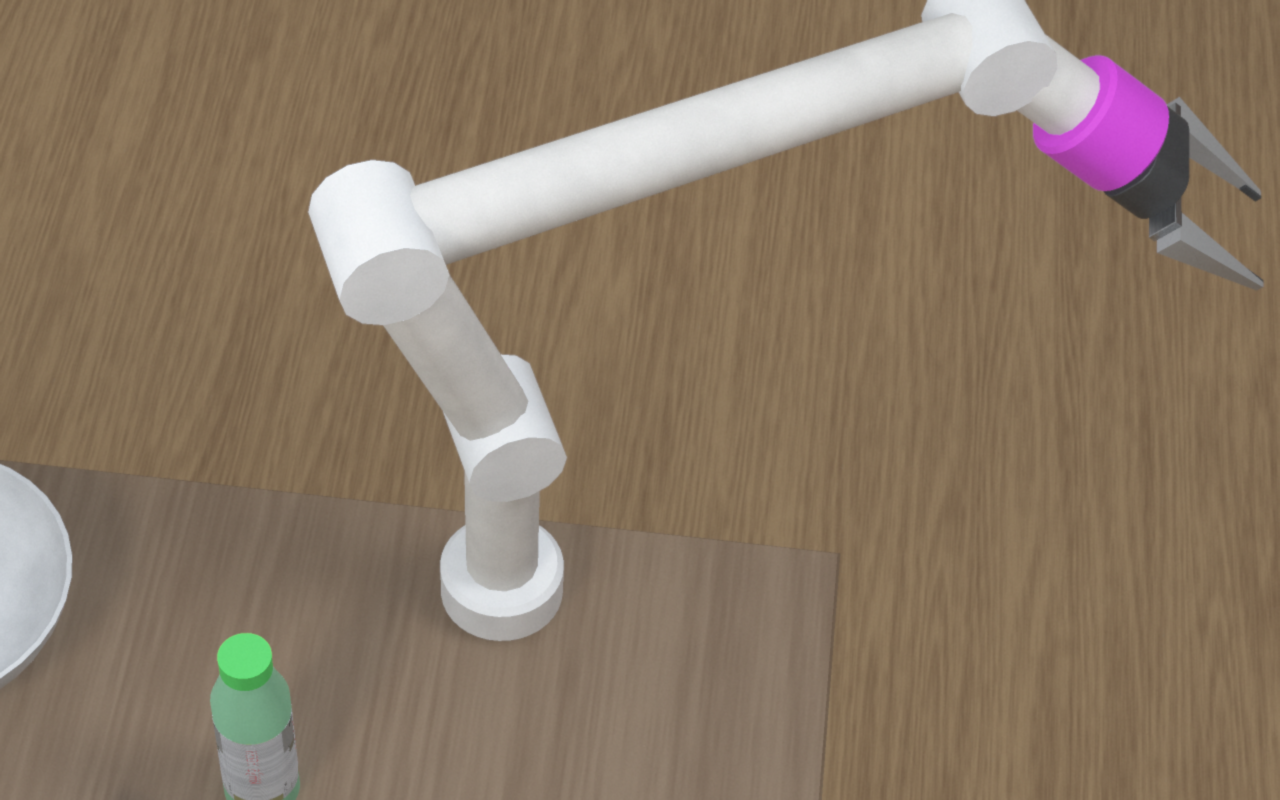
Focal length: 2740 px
How far away from the viewer does the spot at pixel (243, 772) sit in m?
~1.58m
how far the bottle at (253, 723) from the spot at pixel (1129, 88)
I need it in m.
~0.63m
Please tell me the depth of the bottle at (253, 723) as seen from the camera. I need it in m.
~1.54m
What's the distance from my viewpoint to the spot at pixel (638, 177) in m?
~1.47m
How far away does the spot at pixel (1129, 88) sit from the point where this was shot in m?
~1.61m
what is distance of the spot at pixel (528, 53) to the camera
I need it in m.
~3.15m
Compared with the spot at pixel (326, 193), is the spot at pixel (831, 739) farther from the camera? (Y/N)
Y
